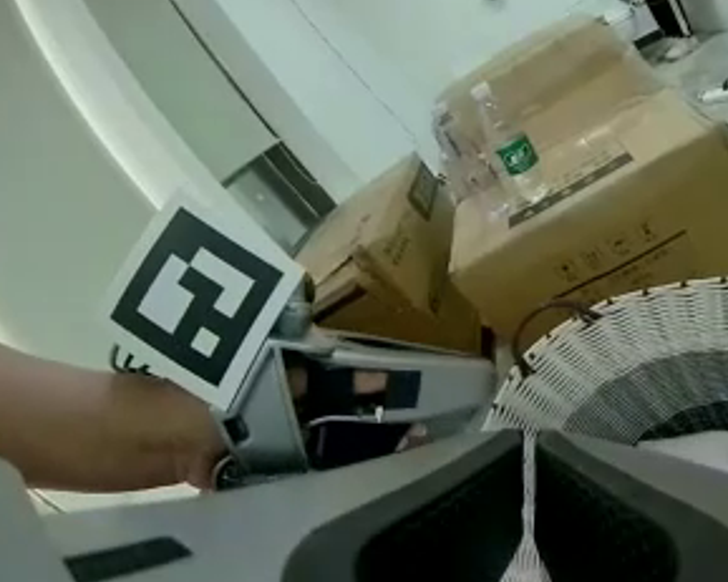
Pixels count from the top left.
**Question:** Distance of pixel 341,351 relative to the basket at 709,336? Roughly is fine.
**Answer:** 43 cm

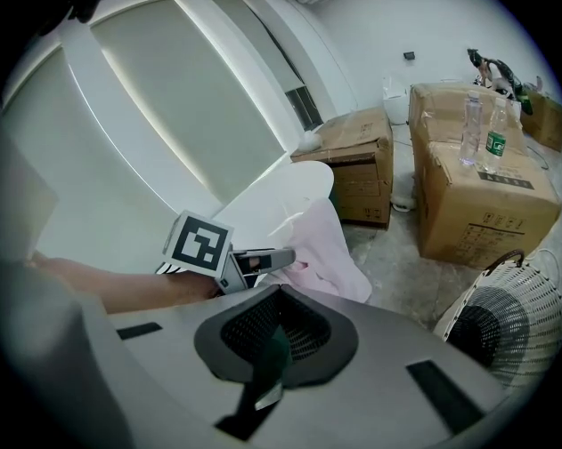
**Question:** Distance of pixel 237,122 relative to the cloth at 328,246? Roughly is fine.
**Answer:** 108 cm

